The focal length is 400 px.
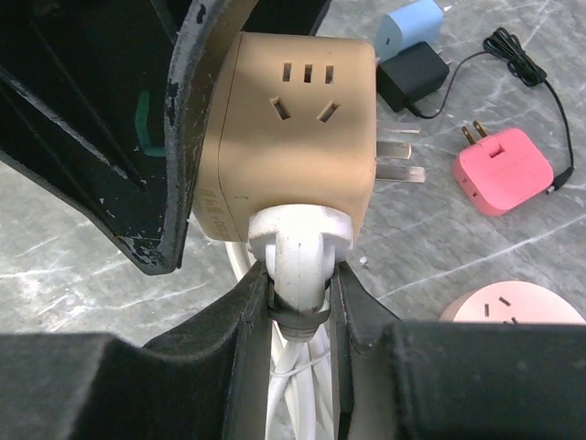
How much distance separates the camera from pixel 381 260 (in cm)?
27.8

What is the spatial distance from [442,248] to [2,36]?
0.266 m

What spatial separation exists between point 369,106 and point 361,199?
2.7 cm

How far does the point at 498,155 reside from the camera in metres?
0.291

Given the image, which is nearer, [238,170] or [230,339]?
[230,339]

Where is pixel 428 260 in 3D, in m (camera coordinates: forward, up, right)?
(0.278, -0.029, 0.097)

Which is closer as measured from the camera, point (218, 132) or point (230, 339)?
point (230, 339)

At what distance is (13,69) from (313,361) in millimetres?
211

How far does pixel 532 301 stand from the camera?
241 mm

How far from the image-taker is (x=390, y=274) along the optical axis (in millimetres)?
274

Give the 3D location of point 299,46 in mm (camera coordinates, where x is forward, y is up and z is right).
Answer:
(118, 52, 2)

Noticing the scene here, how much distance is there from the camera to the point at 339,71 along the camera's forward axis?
4.52 inches

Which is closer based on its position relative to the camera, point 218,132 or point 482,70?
point 218,132

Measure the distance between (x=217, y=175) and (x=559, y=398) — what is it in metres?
0.094

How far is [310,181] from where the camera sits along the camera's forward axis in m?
0.108

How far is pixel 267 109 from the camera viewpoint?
111mm

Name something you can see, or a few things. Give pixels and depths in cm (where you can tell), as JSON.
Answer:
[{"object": "white cord", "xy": [292, 395]}, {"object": "pink square adapter", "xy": [504, 169], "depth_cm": 28.6}]

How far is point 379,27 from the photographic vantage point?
0.317 metres
